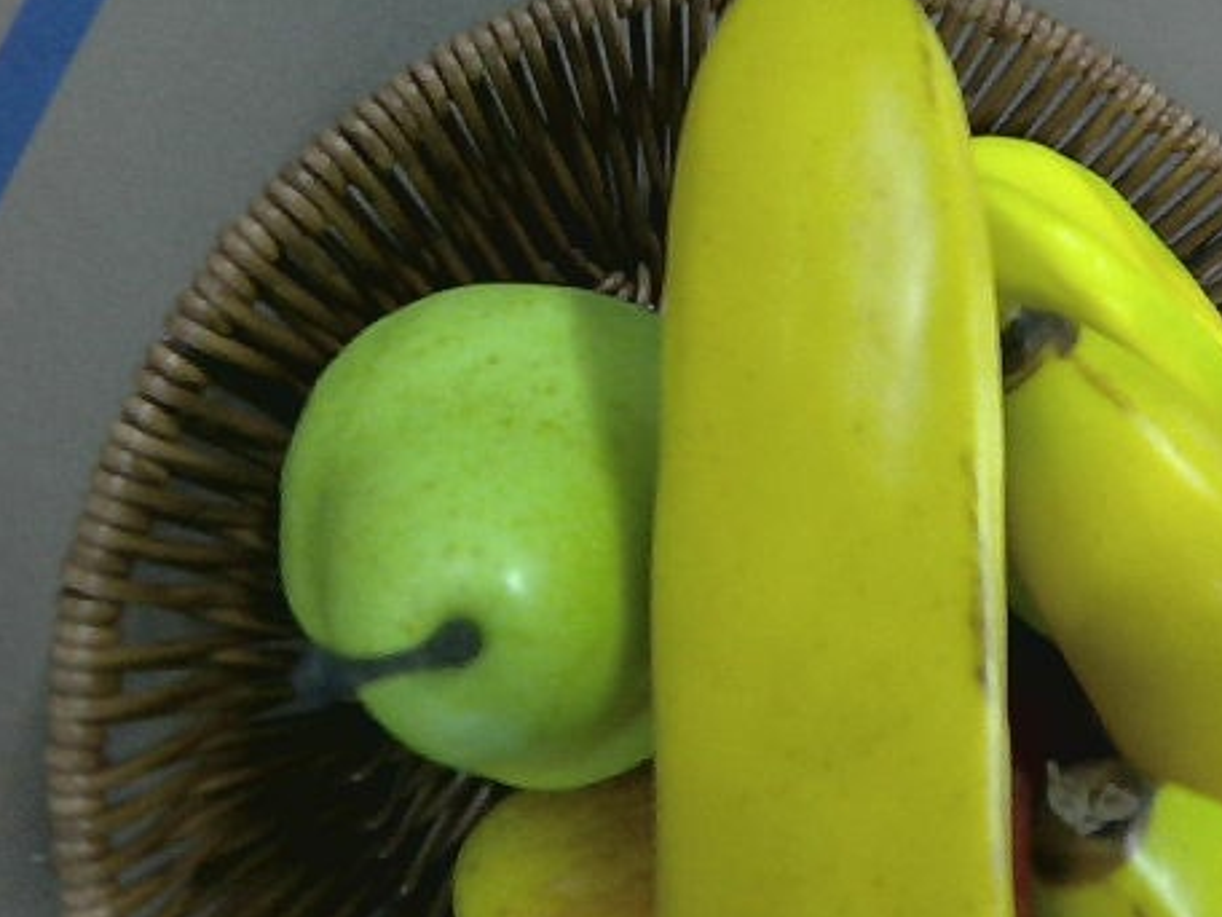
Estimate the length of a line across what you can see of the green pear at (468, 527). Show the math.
Real span ≈ 5.9 cm
Edge pixels: (462, 769), (474, 286)
Apparent span = √((474 - 462)² + (769 - 286)²) = 483 px
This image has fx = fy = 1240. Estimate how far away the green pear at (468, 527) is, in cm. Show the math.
Distance = focal length × real span / apparent span = 1240 × 5.9 / 483 = 15.1 cm
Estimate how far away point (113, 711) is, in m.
0.166
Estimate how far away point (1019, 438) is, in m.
0.156
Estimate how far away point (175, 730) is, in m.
0.180
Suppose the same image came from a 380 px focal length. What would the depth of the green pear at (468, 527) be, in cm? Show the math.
Distance = focal length × real span / apparent span = 380 × 5.9 / 483 = 4.6 cm
